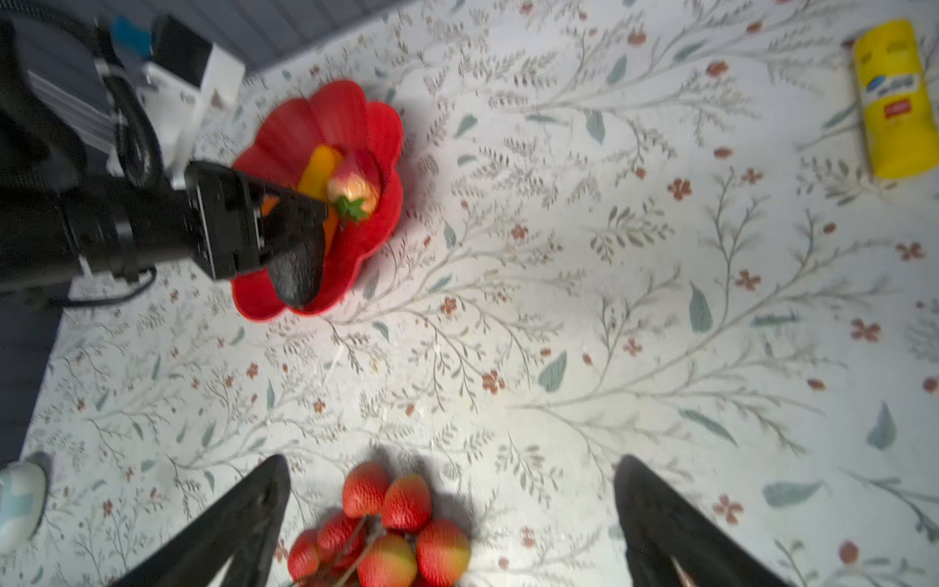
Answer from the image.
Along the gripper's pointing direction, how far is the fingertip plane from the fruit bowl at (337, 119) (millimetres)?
350 millimetres ahead.
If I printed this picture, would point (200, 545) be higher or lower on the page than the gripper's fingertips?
In the picture, point (200, 545) appears lower than the gripper's fingertips.
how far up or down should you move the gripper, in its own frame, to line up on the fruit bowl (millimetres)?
Jog 82 millimetres up.
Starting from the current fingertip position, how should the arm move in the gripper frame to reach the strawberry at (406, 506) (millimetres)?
Should be 39 millimetres to the left, 155 millimetres down and 88 millimetres forward.
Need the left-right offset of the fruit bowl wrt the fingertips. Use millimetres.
From here, 139 millimetres to the left.
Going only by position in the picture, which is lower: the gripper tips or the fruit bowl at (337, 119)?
The gripper tips are lower in the picture.
